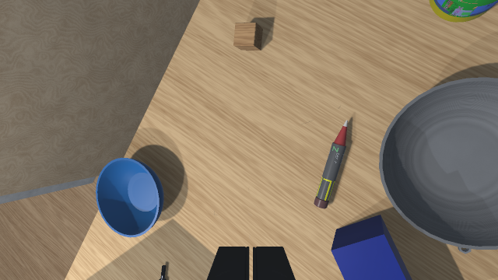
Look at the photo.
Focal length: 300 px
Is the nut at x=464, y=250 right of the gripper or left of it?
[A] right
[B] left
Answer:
[A]
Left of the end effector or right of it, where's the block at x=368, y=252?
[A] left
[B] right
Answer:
[B]
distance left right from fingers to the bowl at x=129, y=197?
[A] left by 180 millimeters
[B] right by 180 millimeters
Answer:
[A]
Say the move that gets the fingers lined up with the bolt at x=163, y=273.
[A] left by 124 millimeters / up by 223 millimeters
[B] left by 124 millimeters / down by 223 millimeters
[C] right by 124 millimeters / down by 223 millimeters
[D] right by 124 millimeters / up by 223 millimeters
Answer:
[B]
